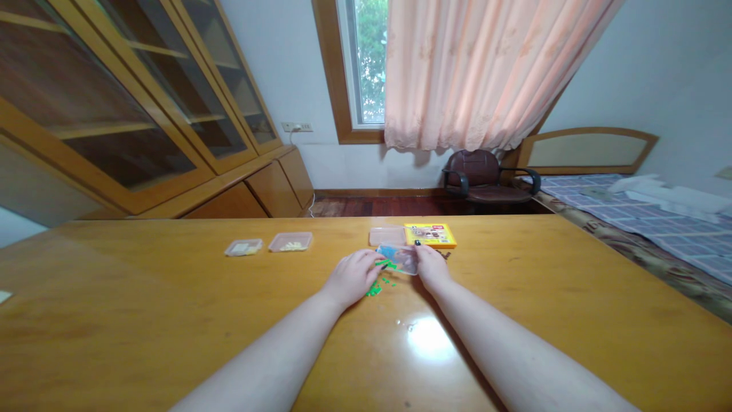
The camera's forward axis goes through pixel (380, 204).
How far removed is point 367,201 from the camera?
1.869 meters

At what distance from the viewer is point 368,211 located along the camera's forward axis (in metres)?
1.758

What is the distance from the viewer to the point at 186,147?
0.775 meters

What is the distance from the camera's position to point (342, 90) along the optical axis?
1252mm

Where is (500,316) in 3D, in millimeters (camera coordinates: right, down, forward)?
(179, 221, 267)

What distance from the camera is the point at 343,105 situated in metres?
1.327

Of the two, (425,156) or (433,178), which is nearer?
(425,156)

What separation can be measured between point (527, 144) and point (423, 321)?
1783 mm

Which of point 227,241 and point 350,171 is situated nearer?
point 227,241

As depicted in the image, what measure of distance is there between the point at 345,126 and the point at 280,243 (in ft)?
4.477

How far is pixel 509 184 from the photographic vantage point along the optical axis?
1.578 metres

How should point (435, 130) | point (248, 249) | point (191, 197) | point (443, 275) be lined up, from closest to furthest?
point (443, 275), point (248, 249), point (191, 197), point (435, 130)

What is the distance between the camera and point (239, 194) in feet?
2.953

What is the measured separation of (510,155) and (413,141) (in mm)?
861

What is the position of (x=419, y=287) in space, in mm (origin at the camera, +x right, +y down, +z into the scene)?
(80, 225, 368)

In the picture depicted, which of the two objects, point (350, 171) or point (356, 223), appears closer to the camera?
point (356, 223)

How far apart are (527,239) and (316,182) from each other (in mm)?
1826

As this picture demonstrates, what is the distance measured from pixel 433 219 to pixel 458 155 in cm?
123.8

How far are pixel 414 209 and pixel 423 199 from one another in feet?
0.739

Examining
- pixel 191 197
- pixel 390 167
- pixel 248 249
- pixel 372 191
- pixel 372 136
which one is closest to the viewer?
pixel 248 249

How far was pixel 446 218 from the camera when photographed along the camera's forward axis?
571mm

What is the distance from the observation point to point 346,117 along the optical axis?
1.378 m

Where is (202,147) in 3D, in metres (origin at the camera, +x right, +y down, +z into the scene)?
(-0.839, -0.363, 0.839)
